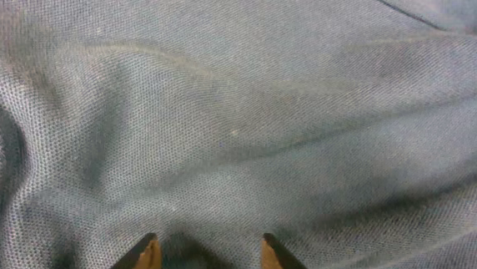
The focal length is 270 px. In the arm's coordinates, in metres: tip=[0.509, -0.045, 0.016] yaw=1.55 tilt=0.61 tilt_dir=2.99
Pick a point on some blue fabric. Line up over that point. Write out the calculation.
Blue fabric: at (208, 122)
Where the gripper would land: (205, 236)
Gap right in the picture: about 0.001 m
Gap up in the picture: about 0.051 m
Picture right, in the arm's axes = (cos(yaw), sin(yaw)) = (cos(1.55), sin(1.55)) = (0.021, 1.000)
Picture up, in the arm's axes = (-sin(yaw), cos(yaw)) = (-1.000, 0.021)
Move = gap right * picture right + gap up * picture up = 0.001 * (0.021, 1.000) + 0.051 * (-1.000, 0.021) = (-0.051, 0.002) m
Target = tip + move = (0.509, -0.045) + (-0.051, 0.002) = (0.458, -0.043) m
Length of the move = sqrt((-0.051)^2 + 0.002^2) = 0.051 m
Lined up before moving (within 0.02 m)? 0.051 >= 0.02, so no
